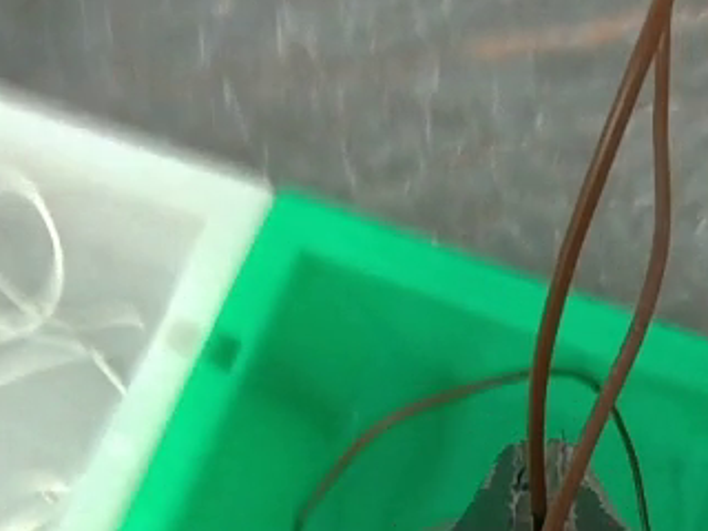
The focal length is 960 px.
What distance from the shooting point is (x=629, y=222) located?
268mm

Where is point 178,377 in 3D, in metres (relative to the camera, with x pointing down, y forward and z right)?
(0.022, 0.195, -0.033)

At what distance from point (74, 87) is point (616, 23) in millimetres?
169

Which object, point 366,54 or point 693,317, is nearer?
point 693,317

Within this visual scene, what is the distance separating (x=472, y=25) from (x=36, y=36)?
0.452ft

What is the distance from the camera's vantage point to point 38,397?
27.8 centimetres

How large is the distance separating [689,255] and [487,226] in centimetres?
5.9

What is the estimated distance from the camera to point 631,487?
0.761 feet

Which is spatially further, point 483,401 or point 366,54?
point 366,54

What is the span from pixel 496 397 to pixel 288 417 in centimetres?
6.2

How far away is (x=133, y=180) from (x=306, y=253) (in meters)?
0.041

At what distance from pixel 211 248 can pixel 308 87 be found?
0.116 metres

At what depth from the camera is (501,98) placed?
0.956ft

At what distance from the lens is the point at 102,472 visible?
0.192 m

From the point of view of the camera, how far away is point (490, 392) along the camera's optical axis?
25.1cm

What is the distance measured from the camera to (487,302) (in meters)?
0.186

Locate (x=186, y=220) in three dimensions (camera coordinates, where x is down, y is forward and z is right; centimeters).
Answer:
(-0.9, 21.1, -3.3)

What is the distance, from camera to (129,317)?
0.259 m

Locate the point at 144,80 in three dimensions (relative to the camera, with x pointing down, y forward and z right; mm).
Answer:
(-56, 319, -62)

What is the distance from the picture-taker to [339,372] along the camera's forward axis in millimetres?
228
